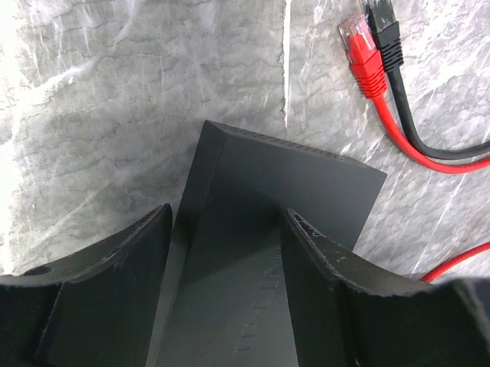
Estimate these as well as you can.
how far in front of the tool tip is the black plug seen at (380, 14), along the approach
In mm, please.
77
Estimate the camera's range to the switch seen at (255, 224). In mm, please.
146
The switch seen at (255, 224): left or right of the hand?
right
